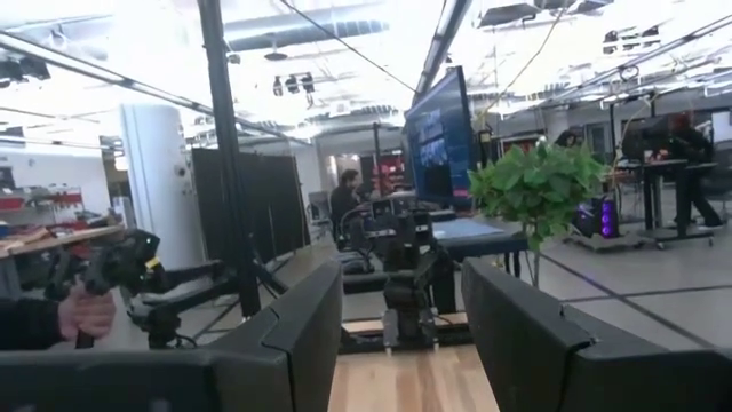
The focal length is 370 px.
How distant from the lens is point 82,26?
3.674 metres

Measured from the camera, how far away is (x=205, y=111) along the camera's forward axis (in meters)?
4.640

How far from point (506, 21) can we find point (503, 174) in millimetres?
4586

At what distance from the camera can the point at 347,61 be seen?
191.31 inches

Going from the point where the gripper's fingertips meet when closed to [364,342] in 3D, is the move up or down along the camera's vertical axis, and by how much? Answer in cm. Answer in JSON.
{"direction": "down", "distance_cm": 29.0}

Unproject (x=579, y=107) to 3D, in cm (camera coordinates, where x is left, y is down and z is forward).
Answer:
(-288.4, -138.1, 503.1)

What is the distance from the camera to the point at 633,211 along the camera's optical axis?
522.5 cm

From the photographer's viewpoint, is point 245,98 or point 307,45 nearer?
point 307,45

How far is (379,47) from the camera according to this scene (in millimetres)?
4505

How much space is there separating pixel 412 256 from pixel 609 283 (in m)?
3.540

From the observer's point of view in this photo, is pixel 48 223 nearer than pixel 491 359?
No

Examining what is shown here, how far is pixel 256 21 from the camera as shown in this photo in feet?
13.291

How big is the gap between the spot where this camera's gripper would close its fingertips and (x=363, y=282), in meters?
1.152

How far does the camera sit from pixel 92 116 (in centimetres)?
418.9

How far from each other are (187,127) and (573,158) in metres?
4.744

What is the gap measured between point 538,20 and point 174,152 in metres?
4.607

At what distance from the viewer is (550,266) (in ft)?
13.893

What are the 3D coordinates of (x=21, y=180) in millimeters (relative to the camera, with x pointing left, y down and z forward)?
(3496, -283, 3708)

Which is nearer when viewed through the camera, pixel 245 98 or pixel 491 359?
pixel 491 359

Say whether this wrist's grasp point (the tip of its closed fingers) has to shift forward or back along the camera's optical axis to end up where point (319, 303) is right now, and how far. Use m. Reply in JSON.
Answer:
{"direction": "back", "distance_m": 0.033}

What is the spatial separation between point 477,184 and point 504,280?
68.7 centimetres

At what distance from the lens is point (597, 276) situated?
12.279 feet

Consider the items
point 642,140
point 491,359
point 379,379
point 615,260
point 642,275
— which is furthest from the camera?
point 642,140

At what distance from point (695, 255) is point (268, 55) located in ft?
17.879

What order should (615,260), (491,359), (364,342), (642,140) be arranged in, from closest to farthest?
(491,359)
(364,342)
(615,260)
(642,140)

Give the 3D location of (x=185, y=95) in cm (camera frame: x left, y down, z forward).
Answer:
(216.1, -133.8, 438.4)

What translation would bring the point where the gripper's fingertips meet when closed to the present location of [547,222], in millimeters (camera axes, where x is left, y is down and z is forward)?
(-303, 7, 538)
